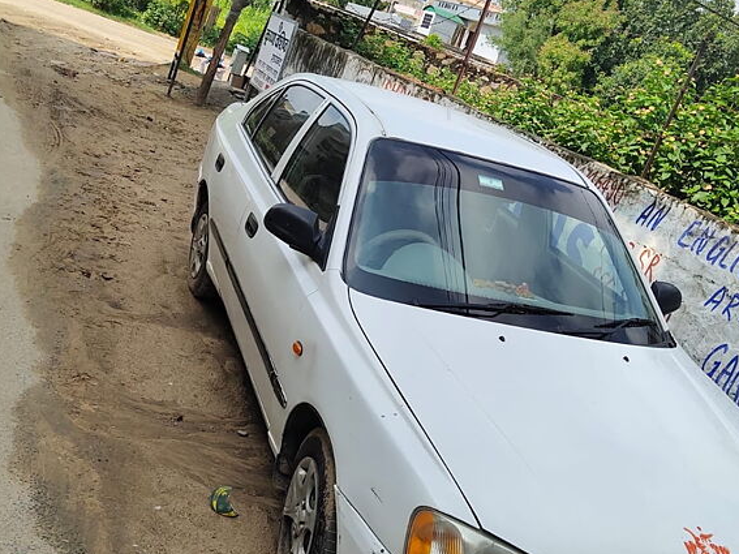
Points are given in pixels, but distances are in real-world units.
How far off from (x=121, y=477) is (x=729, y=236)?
180 inches

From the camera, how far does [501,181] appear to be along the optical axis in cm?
405

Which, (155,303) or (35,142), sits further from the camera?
(35,142)

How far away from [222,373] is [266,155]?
4.31 feet

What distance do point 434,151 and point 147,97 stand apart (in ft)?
35.6

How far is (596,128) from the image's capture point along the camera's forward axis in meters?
8.26

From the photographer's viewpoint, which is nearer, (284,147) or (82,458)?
(82,458)

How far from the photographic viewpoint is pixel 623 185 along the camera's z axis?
23.4ft

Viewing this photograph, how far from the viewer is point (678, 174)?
711 cm

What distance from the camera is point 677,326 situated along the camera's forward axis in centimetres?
637

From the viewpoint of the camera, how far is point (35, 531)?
322 centimetres

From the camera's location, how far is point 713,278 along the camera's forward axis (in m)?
6.13

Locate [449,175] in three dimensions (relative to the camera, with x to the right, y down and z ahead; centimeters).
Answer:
(38, -48, 395)

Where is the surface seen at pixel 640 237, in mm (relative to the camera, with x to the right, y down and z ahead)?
(2246, -324, 6873)

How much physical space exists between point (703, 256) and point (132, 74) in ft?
39.8

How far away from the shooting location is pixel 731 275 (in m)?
5.98

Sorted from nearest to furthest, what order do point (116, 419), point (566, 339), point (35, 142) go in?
point (566, 339) → point (116, 419) → point (35, 142)

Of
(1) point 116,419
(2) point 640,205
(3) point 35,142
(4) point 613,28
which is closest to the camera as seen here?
(1) point 116,419

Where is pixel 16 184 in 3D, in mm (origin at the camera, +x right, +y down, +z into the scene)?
(-3048, -799, 7156)

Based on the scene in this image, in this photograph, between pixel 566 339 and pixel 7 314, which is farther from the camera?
pixel 7 314

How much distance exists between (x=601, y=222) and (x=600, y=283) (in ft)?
1.65

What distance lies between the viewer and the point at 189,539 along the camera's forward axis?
11.3ft

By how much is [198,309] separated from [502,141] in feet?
7.98
